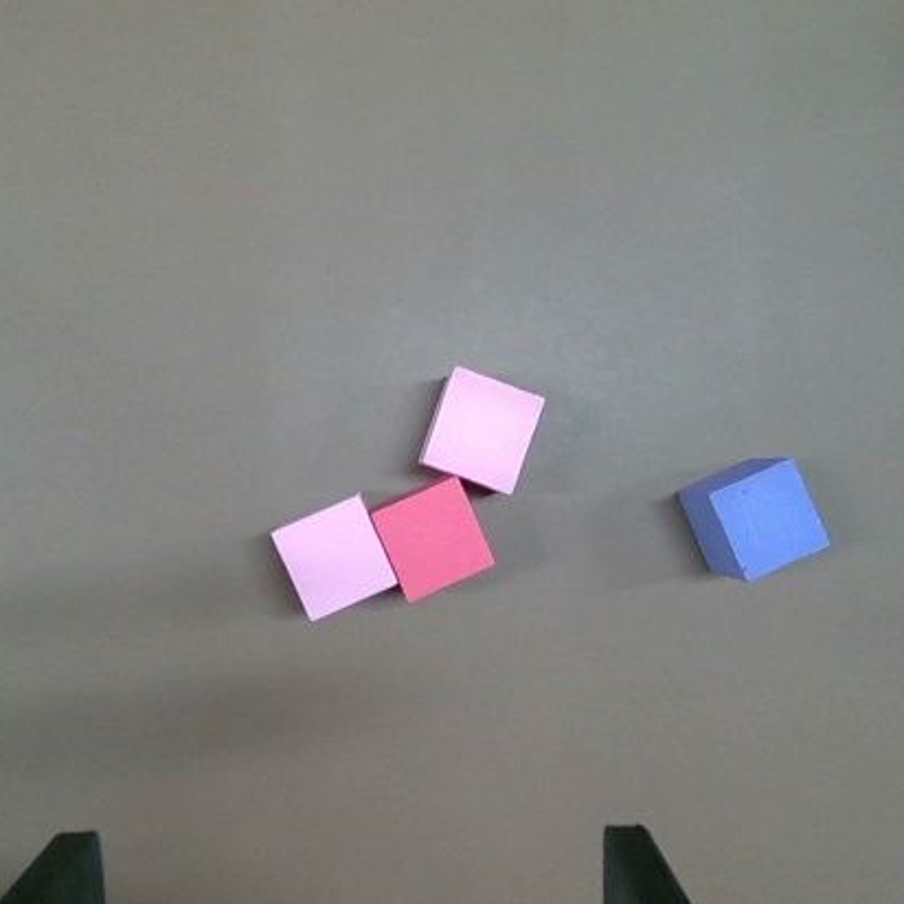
* **sideways and up-down end effector shift to the red block at (431, 532):** right 2.6 centimetres and up 1.7 centimetres
* **L/R of the pink block at (483, 422) w.r.t. gripper:** right
* **the pink block at (483, 422) forward offset from the fingertips along the tool axis:** 36.4 centimetres
* **fingertip distance (the purple block at (751, 514)):** 42.9 centimetres
* **tool-frame up/down offset to the pink block at (483, 422):** up 8.4 centimetres
